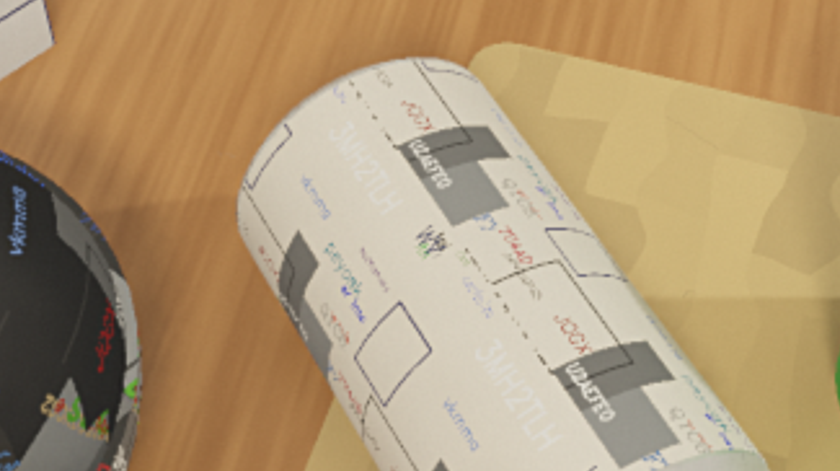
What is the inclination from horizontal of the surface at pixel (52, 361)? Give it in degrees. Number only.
46
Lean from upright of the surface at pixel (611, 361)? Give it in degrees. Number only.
75
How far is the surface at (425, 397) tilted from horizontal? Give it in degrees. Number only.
47
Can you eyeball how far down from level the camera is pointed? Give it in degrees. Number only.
53
